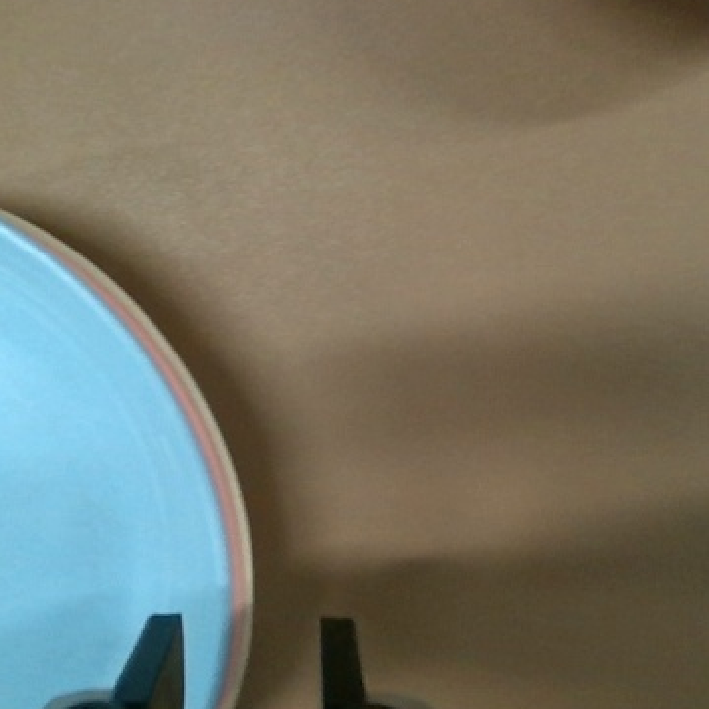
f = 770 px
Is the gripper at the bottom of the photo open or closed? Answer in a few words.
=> It is open.
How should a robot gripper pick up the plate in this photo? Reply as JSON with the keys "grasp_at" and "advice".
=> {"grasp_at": "rim", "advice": "Put one finger on each side of the rim, grip gently but firmly, and lift slowly while keeping it level."}
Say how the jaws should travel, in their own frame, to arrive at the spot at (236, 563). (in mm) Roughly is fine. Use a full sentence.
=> 5 millimetres left, 14 millimetres up and 24 millimetres forward to get there.
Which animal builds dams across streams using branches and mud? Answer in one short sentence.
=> Beavers build dams from branches and mud.
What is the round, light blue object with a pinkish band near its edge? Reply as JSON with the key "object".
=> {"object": "plate"}
